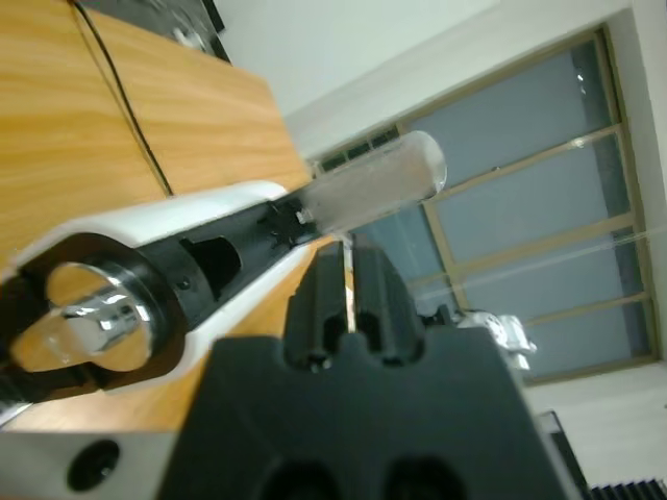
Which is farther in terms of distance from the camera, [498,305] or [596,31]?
[498,305]

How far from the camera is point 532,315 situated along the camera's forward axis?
285.4cm

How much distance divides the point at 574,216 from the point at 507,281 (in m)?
0.733

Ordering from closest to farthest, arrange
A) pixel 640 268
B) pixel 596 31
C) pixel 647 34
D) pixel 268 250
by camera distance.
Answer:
pixel 268 250 < pixel 647 34 < pixel 596 31 < pixel 640 268

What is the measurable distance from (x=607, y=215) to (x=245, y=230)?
314.3cm

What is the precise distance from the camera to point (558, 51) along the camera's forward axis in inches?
83.73

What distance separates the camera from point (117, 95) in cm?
41.5

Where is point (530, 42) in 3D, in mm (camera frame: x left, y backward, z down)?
(-1233, -1969, -1476)

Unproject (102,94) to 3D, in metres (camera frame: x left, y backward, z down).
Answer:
(0.308, -0.394, -0.228)

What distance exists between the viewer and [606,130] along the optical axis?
2.239m

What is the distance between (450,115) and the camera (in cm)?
240.0

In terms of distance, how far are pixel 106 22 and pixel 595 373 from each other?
401.2 cm

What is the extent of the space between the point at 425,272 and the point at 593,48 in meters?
2.012

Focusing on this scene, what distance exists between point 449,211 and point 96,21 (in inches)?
101.97

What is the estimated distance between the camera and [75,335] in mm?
147

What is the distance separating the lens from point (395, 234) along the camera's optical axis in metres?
2.826

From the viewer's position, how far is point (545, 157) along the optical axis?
2383mm

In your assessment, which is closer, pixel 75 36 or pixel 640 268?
pixel 75 36

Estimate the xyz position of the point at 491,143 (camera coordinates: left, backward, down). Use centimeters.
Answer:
(-118.1, -241.9, -99.3)

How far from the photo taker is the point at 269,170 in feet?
2.524

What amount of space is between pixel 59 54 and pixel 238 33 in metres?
2.447

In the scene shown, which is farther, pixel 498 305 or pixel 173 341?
pixel 498 305

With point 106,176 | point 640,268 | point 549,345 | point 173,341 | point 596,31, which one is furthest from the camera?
point 549,345
